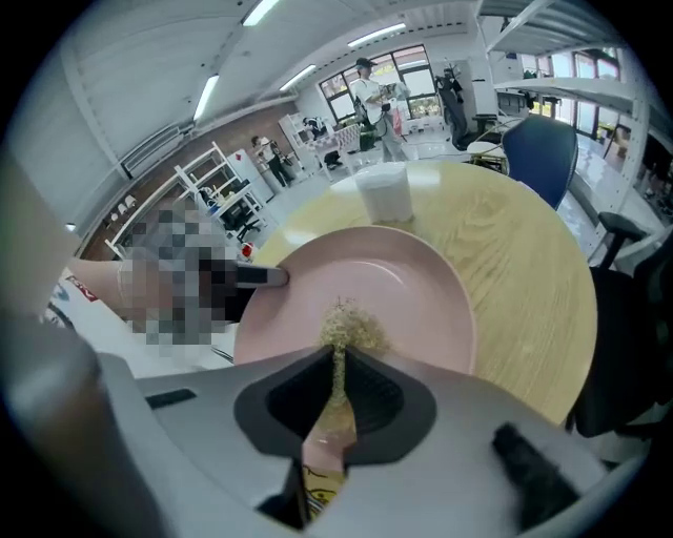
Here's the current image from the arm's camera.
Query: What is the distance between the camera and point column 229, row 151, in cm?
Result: 311.1cm
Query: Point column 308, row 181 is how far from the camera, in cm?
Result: 365.3cm
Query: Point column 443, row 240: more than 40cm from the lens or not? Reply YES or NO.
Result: NO
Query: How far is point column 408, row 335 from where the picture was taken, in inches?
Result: 5.0in
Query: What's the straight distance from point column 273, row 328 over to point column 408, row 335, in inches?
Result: 6.4in
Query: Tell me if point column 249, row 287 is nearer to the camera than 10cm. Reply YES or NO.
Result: NO
